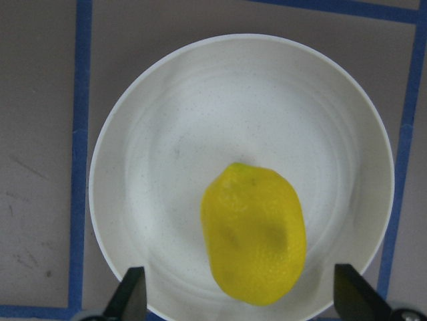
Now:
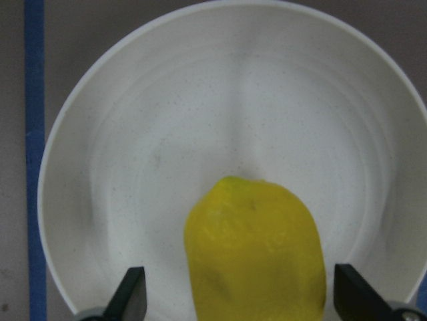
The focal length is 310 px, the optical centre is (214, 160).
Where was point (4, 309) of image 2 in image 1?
[48, 275]
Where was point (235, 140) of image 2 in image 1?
[237, 138]
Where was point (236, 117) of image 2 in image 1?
[238, 120]
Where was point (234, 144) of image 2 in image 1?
[236, 141]
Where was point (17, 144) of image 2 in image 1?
[66, 140]
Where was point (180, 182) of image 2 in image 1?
[194, 171]
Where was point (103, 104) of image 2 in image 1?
[138, 109]
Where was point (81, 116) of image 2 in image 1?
[122, 118]
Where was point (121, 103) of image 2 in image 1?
[150, 108]
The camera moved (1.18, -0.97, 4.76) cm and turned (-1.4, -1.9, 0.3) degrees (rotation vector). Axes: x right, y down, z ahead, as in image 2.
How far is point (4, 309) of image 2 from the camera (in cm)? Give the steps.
Same point in image 1: (48, 275)
Lens distortion: small
Corrected for the turn = (48, 275) rotated by (1.4, 1.9, -0.3) degrees = (63, 265)
Disparity in x = 63 − 4 = 59 px
Pixels from centre = 63 − 214 = -151 px
Depth = (focal length × move right − pixels from centre × move ahead) ÷ disparity = (310 × 1.18 − (-151) × 4.76) ÷ 59 = (365.8 − (-718.76)) ÷ 59 = 1084.56 ÷ 59 = 18.4 cm
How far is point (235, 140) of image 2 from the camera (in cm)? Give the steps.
Same point in image 1: (237, 138)
Lens distortion: small
Corrected for the turn = (237, 138) rotated by (1.4, 1.9, -0.3) degrees = (247, 130)
Disparity in x = 247 − 235 = 12 px
Pixels from centre = 247 − 214 = 33 px
Depth = (focal length × move right − pixels from centre × move ahead) ÷ disparity = (310 × 1.18 − 33 × 4.76) ÷ 12 = (365.8 − 157.08) ÷ 12 = 208.72 ÷ 12 = 17.4 cm
